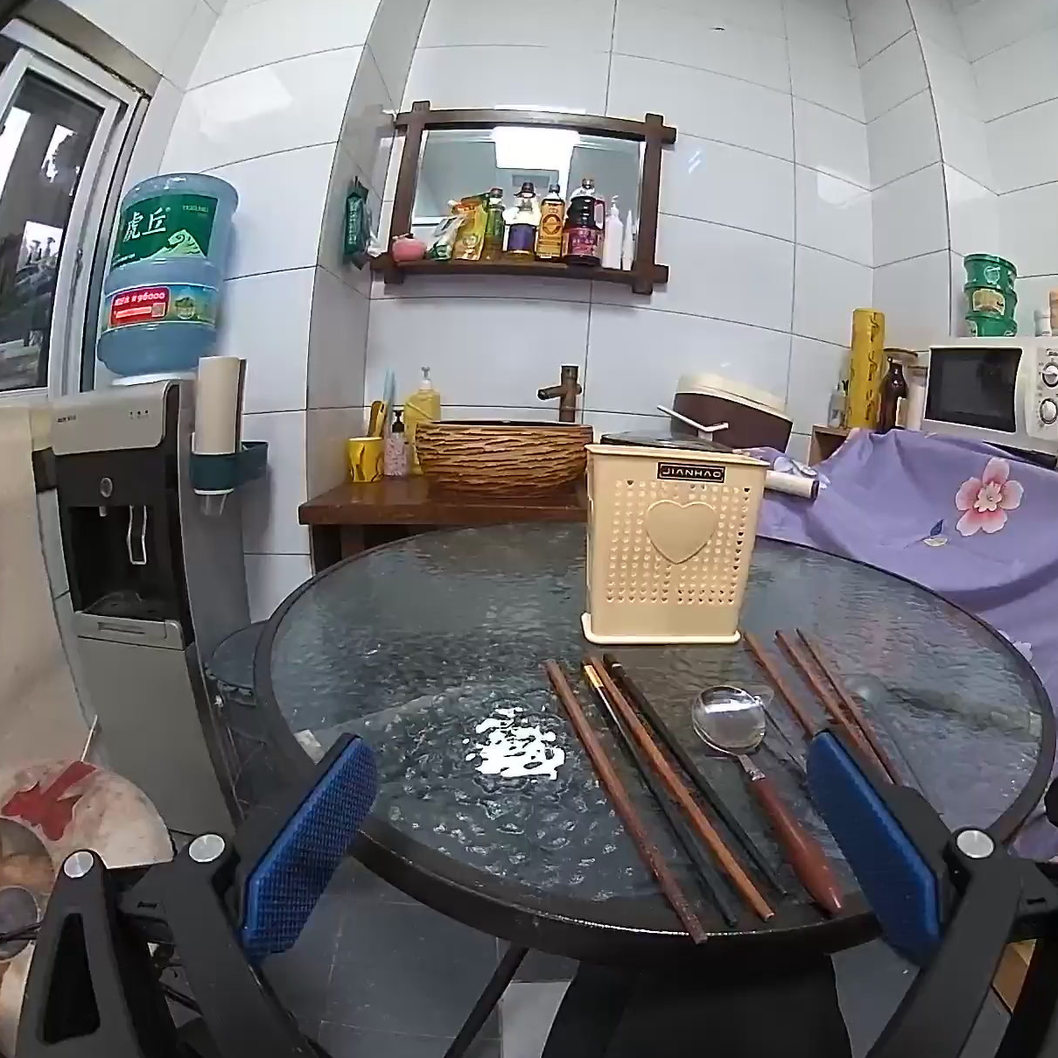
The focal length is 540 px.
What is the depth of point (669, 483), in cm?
39.8
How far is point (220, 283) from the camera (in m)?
0.73
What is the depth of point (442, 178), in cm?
112.7
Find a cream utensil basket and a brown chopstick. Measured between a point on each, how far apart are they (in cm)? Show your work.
Cream utensil basket: at (674, 517), depth ≈ 40.7 cm
Brown chopstick: at (586, 734), depth ≈ 30.5 cm
Offset in the image plane ≈ 15.3 cm
Depth offset = 40.7 - 30.5 = 10.2 cm
Total distance = √(offset in the image plane² + depth offset²) = √(15.3² + 10.2²) = 18.4 cm
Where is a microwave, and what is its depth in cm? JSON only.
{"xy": [999, 391], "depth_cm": 84.0}
